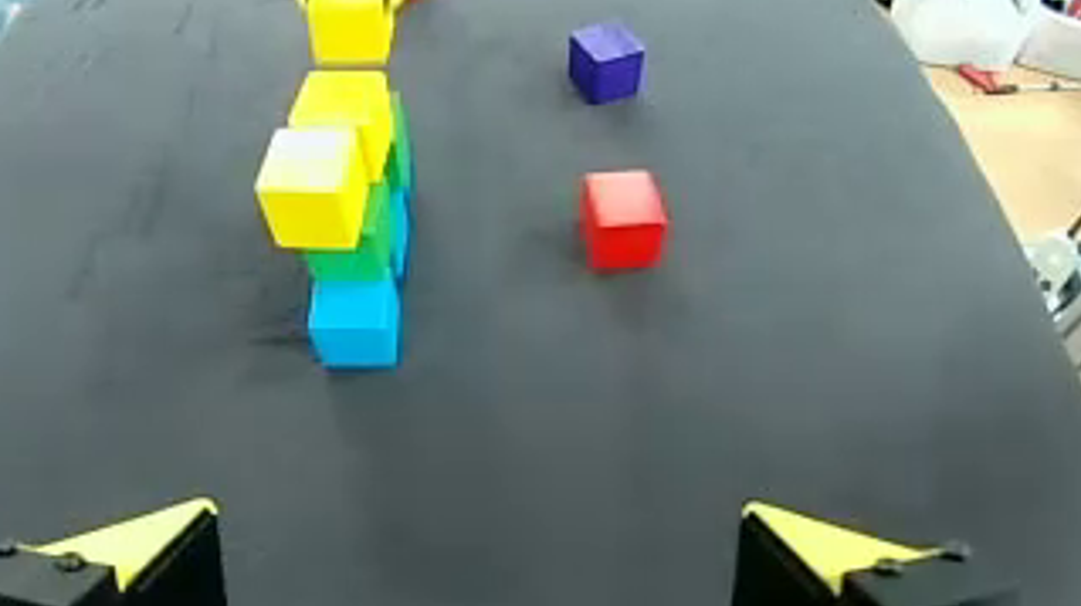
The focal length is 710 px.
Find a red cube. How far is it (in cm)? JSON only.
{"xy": [621, 204], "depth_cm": 29.5}
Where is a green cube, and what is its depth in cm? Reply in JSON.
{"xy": [371, 255], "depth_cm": 26.2}
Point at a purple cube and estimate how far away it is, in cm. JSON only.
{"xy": [604, 52], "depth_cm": 36.0}
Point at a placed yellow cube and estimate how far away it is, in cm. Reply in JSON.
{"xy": [350, 18], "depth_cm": 27.2}
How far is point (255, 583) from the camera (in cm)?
23.2
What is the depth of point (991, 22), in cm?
152.4
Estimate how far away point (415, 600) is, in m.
0.228
